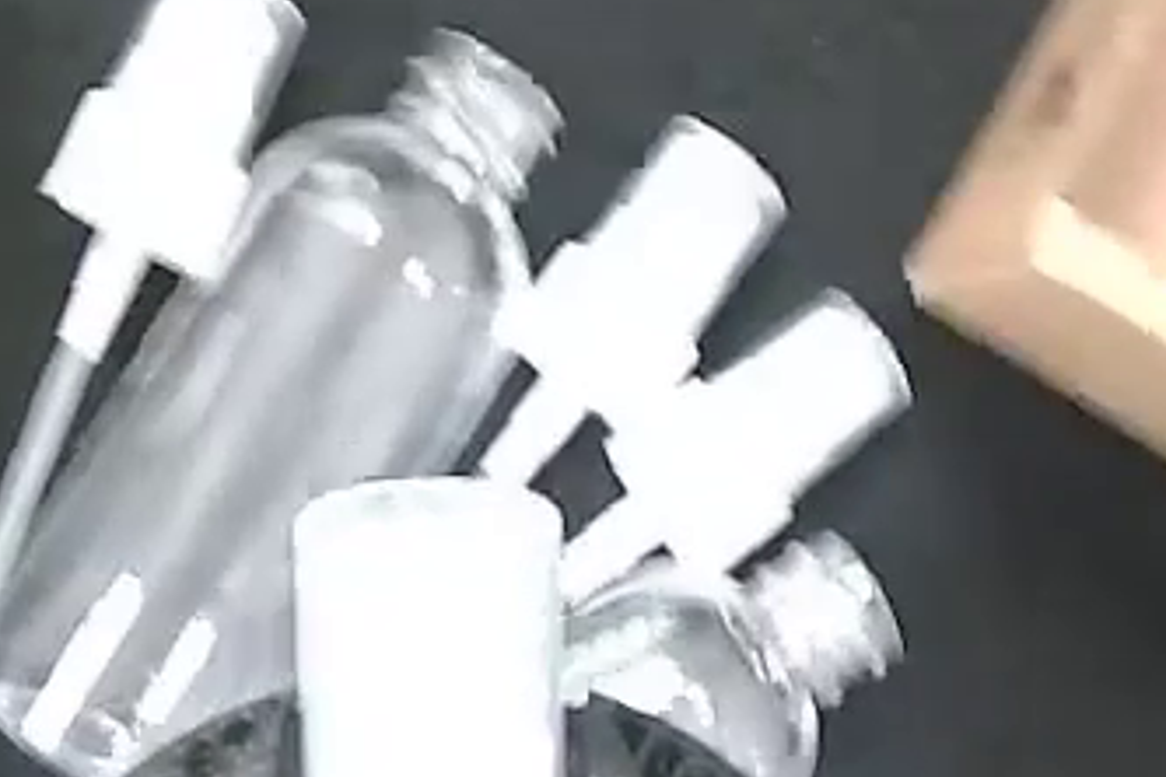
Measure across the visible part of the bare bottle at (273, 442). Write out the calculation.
Real size ≈ 12.5 cm
Edges: (67, 772), (510, 66)
Apparent size = sqrt((510 - 67)^2 + (772 - 66)^2) = 833 px
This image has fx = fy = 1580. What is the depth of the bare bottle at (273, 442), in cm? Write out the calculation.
Distance from the camera = focal length * real size / apparent size = 1580 * 12.5 / 833 = 23.7 cm
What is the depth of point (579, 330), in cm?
23.9
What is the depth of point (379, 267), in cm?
23.3
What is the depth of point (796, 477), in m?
0.240
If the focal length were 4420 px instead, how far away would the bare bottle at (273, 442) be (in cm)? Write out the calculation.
Distance from the camera = focal length * real size / apparent size = 4420 * 12.5 / 833 = 66.3 cm
